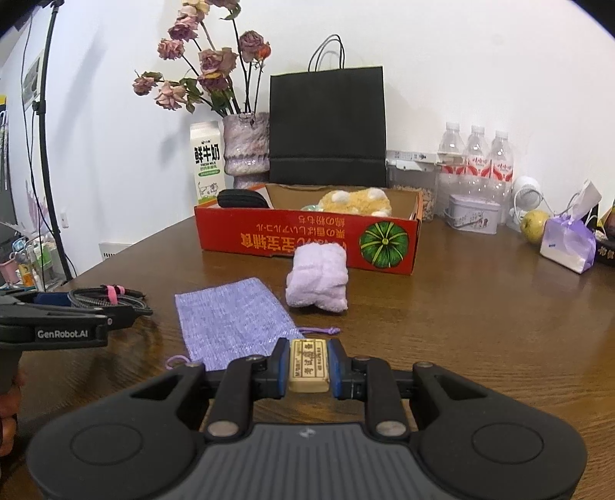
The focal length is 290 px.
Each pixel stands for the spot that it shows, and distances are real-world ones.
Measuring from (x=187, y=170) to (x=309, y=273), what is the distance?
2.421 ft

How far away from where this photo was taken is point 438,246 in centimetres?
42.4

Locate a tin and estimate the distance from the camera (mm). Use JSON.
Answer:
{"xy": [473, 214], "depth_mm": 486}

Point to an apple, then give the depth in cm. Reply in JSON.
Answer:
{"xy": [534, 225], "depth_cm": 41.2}

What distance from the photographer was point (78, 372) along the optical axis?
0.18m

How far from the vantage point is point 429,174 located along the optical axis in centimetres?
50.9

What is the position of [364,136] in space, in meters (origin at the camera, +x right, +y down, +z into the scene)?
(0.111, -0.279, 0.508)

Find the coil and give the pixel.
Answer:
(112, 298)

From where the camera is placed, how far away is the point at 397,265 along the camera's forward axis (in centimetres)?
33.2

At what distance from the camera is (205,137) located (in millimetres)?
565

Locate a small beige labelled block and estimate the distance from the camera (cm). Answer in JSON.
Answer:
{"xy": [308, 365], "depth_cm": 11.2}

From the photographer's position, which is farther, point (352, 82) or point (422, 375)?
point (352, 82)

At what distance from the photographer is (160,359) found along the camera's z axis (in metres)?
0.21

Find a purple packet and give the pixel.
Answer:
(569, 242)

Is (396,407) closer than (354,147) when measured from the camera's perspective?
Yes

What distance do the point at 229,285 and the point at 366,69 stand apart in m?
0.48

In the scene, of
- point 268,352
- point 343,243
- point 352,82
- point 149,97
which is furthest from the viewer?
point 149,97

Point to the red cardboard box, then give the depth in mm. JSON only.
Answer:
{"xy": [288, 239], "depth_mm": 369}

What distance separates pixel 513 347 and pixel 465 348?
2.04 inches

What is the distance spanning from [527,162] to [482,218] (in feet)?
0.79

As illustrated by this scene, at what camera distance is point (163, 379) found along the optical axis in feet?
0.25

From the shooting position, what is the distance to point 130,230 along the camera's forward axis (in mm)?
977

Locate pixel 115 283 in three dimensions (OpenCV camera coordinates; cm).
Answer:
(-27.7, 0.8, 34.3)
